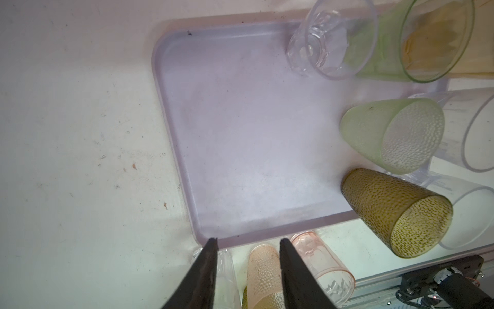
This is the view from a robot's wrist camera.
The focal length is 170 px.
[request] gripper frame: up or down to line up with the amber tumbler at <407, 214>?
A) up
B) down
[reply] B
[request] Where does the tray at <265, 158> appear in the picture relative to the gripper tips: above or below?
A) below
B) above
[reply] B
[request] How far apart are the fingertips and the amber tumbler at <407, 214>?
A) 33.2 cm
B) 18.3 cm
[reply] B
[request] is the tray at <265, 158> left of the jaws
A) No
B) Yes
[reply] A
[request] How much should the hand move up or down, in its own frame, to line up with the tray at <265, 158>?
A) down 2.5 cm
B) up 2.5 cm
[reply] A
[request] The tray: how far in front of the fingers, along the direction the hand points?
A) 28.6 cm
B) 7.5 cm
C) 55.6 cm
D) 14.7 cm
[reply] D
